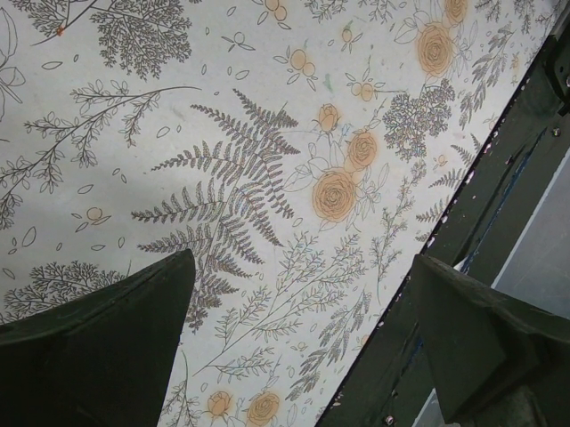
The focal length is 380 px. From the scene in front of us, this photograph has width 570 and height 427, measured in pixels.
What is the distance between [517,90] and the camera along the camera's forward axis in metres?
0.364

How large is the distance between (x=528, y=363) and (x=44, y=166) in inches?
8.71

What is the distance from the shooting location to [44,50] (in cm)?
19.2

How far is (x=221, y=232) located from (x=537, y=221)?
14.70 inches

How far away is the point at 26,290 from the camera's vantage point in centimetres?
20.9

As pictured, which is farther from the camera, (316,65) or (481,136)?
(481,136)

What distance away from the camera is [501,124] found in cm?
36.2

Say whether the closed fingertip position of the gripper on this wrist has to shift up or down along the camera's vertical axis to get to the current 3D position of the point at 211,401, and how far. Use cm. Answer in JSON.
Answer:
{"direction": "down", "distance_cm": 11.5}

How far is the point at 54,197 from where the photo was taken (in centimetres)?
20.7

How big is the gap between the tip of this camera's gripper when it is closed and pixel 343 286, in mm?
172

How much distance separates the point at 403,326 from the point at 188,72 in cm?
28.4

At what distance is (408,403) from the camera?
376mm

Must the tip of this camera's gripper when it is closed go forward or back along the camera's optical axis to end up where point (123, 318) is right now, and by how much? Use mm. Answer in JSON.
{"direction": "back", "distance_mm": 53}

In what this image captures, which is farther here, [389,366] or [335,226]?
[389,366]

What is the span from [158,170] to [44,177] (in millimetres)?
56

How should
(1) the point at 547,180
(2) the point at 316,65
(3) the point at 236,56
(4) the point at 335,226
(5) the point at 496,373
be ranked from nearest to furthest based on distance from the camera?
(5) the point at 496,373
(3) the point at 236,56
(2) the point at 316,65
(4) the point at 335,226
(1) the point at 547,180

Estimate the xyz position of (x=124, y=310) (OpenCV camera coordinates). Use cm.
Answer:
(-3.9, 2.4, 9.5)

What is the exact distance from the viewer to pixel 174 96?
0.223 metres

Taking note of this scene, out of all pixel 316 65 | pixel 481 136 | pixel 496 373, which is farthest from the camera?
pixel 481 136

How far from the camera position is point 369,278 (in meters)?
0.322

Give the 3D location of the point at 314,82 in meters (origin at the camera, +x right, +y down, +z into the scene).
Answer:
(0.021, -0.090, 0.261)

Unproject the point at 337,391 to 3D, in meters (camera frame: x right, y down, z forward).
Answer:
(0.047, 0.157, 0.332)

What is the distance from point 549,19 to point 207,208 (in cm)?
38.6

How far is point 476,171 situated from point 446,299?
29.0cm

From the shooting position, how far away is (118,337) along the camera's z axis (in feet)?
0.305

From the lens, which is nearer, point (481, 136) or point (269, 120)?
point (269, 120)

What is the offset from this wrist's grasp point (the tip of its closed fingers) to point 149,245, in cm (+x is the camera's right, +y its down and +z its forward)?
(-8.8, -0.1, 8.5)
